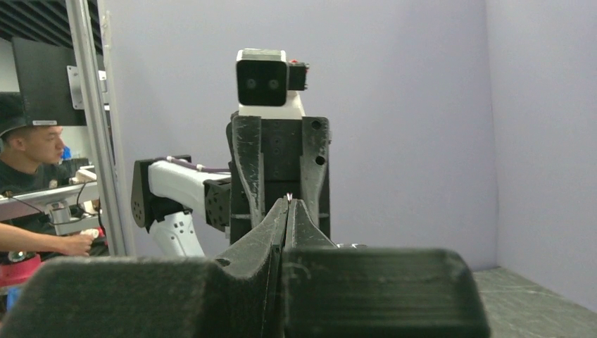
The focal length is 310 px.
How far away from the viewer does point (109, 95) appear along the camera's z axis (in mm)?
758

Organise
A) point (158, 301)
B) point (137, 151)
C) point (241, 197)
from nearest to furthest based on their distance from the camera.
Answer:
point (158, 301), point (241, 197), point (137, 151)

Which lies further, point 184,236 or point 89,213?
point 89,213

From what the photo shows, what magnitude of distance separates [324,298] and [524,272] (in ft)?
3.299

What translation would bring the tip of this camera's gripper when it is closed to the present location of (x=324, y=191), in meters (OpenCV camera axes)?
(0.020, -0.002, 0.062)

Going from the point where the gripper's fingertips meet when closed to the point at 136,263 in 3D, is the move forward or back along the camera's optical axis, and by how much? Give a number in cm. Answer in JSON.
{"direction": "back", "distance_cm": 11.6}

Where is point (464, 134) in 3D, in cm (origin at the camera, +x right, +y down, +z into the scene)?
(45.1, -9.4, 85.1)

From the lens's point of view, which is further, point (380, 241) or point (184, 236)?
point (380, 241)

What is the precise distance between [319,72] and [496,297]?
2.297ft

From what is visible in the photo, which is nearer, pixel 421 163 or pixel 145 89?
pixel 145 89

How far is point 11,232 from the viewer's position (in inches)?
40.14

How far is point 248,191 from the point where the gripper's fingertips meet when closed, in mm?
57

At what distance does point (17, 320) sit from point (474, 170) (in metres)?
0.980

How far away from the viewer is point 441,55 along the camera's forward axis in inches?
32.46

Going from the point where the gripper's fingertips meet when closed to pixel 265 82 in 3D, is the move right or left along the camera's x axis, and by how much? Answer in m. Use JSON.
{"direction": "left", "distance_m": 0.025}

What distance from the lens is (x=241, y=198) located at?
0.223 m

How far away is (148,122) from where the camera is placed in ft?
2.542

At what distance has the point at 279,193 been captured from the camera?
23.5 cm

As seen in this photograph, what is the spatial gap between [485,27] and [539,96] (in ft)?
0.847

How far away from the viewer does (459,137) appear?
849 millimetres

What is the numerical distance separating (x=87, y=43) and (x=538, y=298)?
1.183 m

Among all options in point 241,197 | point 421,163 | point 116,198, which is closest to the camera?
point 241,197

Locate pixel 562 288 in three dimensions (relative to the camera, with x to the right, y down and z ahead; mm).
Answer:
(602, 280, 702)

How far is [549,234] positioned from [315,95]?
2.166ft

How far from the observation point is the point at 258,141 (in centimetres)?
22.0

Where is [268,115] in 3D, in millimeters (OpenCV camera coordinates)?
(-30, -44, 258)

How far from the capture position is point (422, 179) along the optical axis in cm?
84.2
